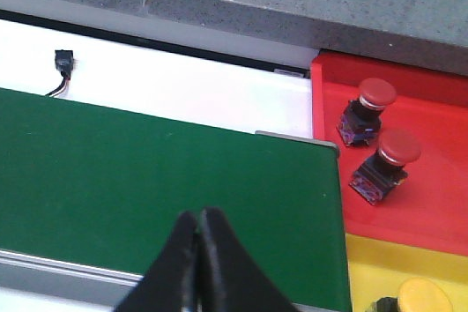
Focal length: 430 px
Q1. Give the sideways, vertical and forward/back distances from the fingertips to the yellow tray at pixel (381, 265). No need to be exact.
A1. 16 centimetres to the right; 19 centimetres down; 23 centimetres forward

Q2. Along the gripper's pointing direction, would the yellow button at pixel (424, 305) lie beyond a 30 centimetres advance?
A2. no

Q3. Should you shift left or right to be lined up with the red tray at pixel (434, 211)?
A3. right

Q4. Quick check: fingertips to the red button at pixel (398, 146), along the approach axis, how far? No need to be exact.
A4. about 27 centimetres

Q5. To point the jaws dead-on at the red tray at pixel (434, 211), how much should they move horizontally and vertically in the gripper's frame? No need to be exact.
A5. 24 centimetres to the right; 17 centimetres down

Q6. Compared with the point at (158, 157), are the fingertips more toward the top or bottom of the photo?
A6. bottom

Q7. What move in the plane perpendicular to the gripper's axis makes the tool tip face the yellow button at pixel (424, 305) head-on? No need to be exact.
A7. 15 centimetres to the right; 15 centimetres down

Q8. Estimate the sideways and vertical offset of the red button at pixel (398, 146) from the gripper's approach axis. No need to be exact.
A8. 18 centimetres to the right; 9 centimetres down

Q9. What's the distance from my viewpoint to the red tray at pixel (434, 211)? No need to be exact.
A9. about 45 centimetres

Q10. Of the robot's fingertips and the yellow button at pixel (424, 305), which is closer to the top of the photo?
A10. the robot's fingertips

